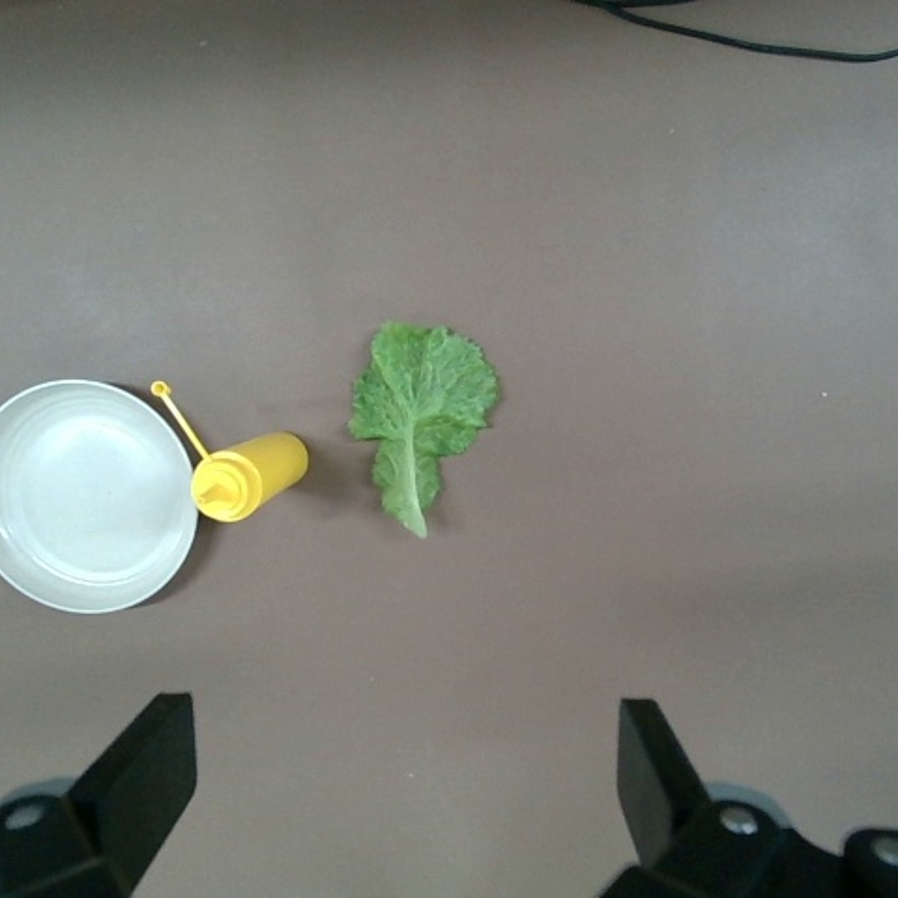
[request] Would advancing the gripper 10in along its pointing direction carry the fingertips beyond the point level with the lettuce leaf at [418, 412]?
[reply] Nope
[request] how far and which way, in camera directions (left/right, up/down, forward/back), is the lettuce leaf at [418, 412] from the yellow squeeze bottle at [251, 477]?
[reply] 4.0in right, then 1.9in up, then 4.5in forward
